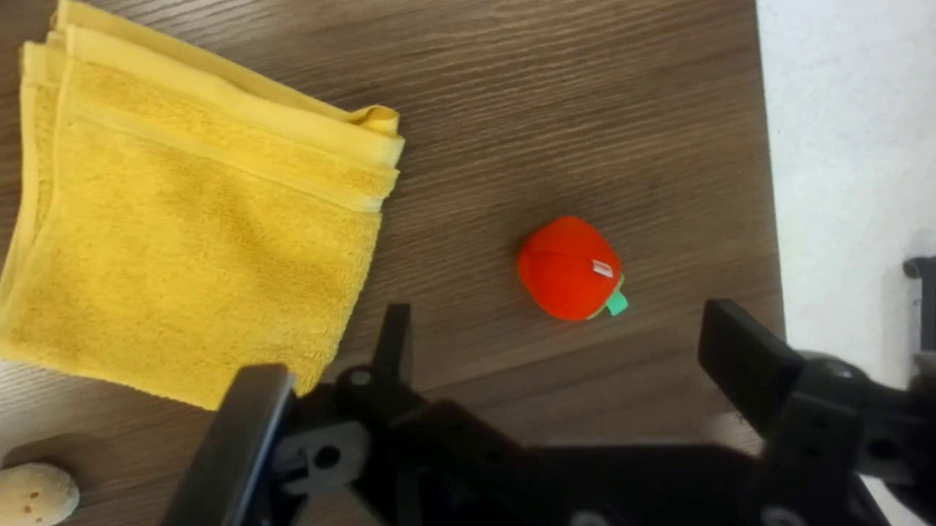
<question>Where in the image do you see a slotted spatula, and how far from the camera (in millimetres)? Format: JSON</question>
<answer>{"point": null, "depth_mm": null}</answer>
<question>At which pixel can you see a yellow towel, and how far away, in millimetres? Format: JSON</question>
<answer>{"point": [198, 212], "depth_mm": 271}</answer>
<question>how wide would u say the red plushie is
Measure in millimetres. Format: JSON</question>
<answer>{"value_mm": 49}</answer>
